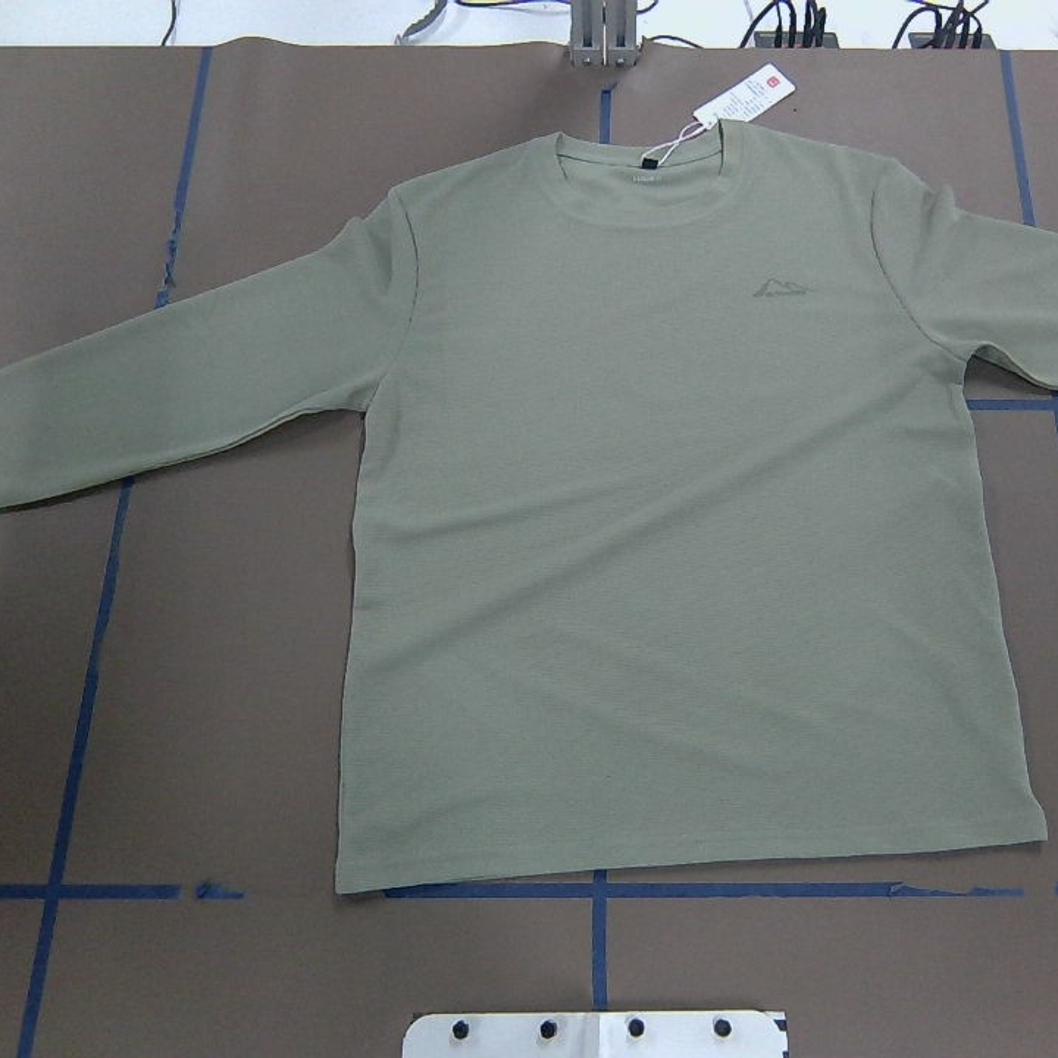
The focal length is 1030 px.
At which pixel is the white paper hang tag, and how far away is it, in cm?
(761, 91), 102.4 cm
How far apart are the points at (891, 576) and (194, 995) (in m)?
0.612
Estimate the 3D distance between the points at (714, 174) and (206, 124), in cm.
49.6
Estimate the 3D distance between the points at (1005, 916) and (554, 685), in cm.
37.7
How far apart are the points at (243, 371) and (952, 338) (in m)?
0.628
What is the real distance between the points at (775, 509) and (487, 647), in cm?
26.5
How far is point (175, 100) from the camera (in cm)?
101.8
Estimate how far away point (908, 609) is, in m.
0.834
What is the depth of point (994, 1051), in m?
0.724
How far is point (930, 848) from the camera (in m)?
0.766
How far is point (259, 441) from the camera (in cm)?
88.6
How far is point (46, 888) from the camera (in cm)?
75.7
